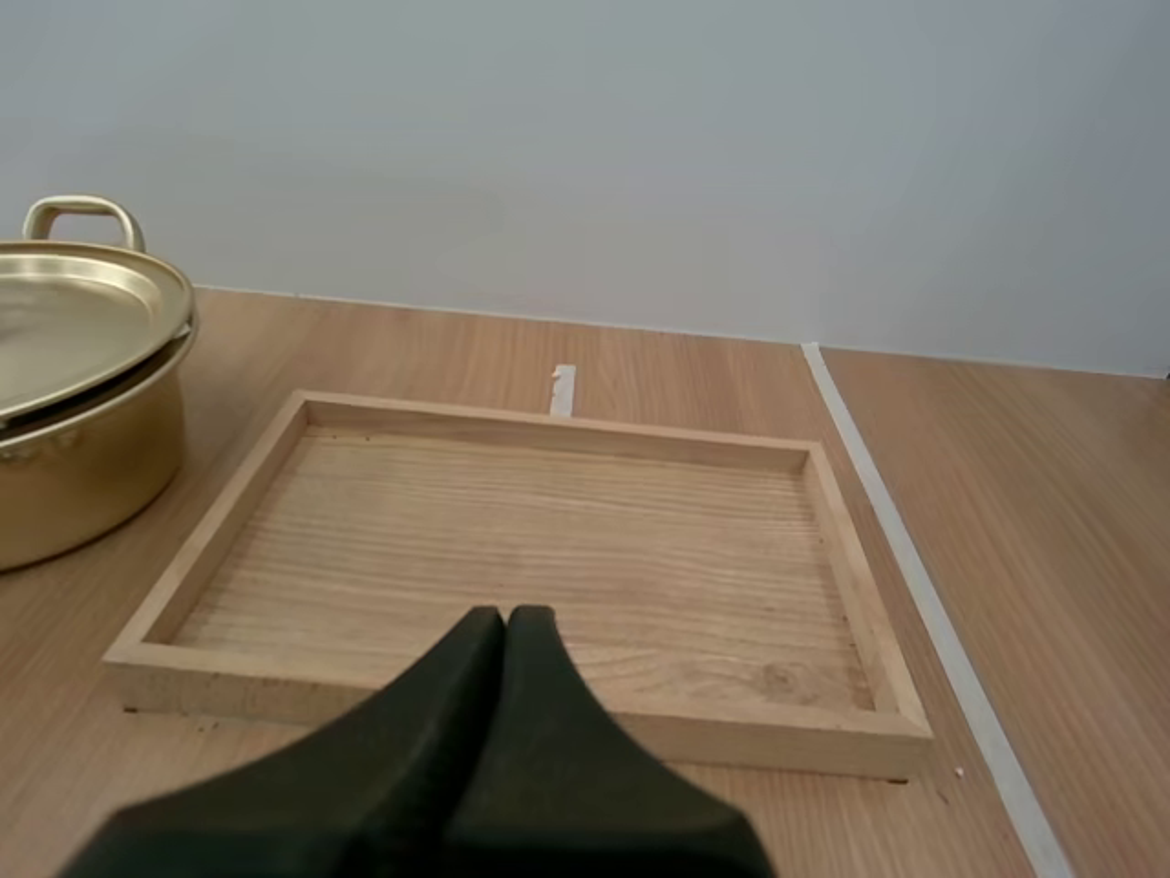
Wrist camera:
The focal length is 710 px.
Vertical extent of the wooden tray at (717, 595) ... 25 millimeters.
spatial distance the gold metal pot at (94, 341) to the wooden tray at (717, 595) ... 263 millimeters.
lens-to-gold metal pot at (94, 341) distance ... 272 millimeters.
